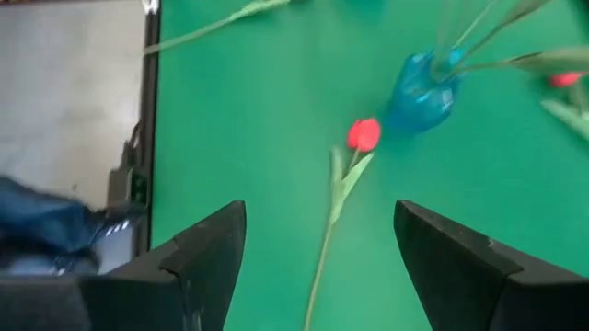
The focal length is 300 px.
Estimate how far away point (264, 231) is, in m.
0.383
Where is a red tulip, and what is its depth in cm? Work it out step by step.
Position in the image: (363, 134)
Edge pixels: (364, 119), (364, 151)
Apparent size = 151 - 119 = 32 px
Physical size: about 4.3 cm
Depth = focal length * physical size / apparent size = 300 * 4.3 / 32 = 40.3 cm
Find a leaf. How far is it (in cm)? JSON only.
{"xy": [565, 111], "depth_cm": 43.0}
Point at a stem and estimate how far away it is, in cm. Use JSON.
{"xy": [329, 225], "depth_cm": 38.4}
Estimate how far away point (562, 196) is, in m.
0.399
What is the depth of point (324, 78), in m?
0.459
